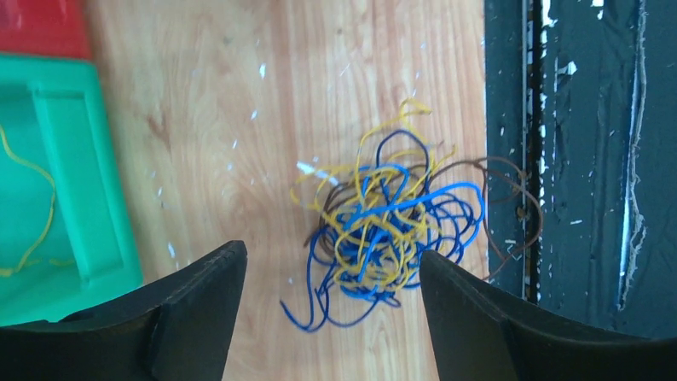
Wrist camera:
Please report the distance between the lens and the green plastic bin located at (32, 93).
16.5 cm
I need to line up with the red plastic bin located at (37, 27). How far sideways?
13.2 cm to the left
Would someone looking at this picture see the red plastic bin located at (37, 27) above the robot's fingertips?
yes
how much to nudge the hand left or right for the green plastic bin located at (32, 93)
13.7 cm to the left
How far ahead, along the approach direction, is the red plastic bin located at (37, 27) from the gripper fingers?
8.1 cm
